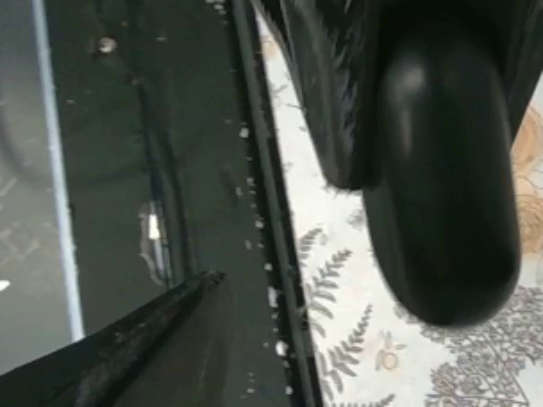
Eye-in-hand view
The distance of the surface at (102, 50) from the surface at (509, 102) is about 365 millimeters.
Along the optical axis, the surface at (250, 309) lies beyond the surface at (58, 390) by 309 millimeters.
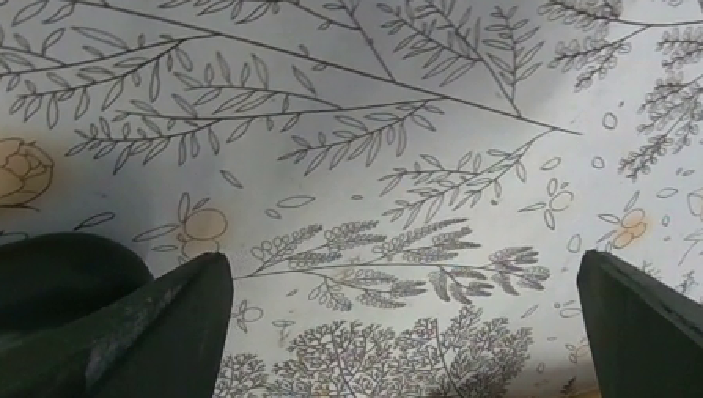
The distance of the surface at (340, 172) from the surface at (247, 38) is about 44 millimeters.
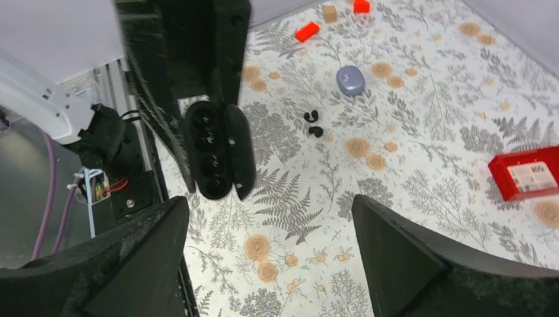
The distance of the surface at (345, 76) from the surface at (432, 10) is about 276 millimeters.
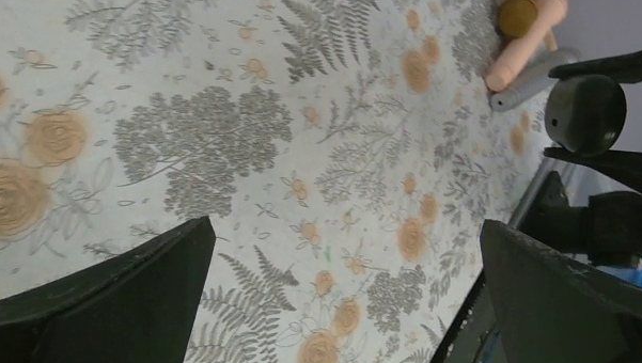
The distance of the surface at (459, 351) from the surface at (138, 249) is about 445 millimeters.
